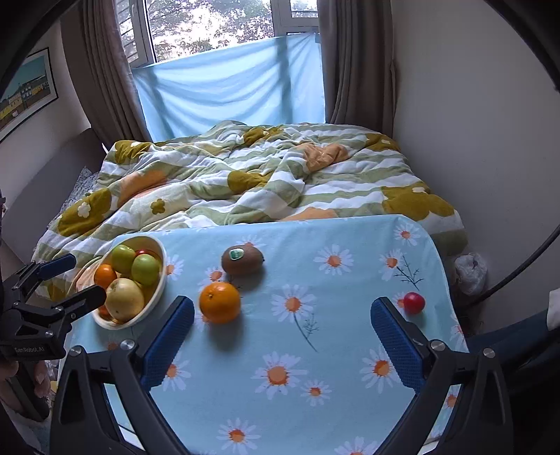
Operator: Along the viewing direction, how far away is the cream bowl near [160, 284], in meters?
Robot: 0.293 m
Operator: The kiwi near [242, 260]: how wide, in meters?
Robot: 0.065 m
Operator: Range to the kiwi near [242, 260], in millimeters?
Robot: 314 mm
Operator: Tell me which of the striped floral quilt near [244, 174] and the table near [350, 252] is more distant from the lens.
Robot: the striped floral quilt
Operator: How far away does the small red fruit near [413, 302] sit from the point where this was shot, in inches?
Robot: 9.9 in
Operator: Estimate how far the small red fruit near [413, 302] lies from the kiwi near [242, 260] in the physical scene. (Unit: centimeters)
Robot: 25.9 cm
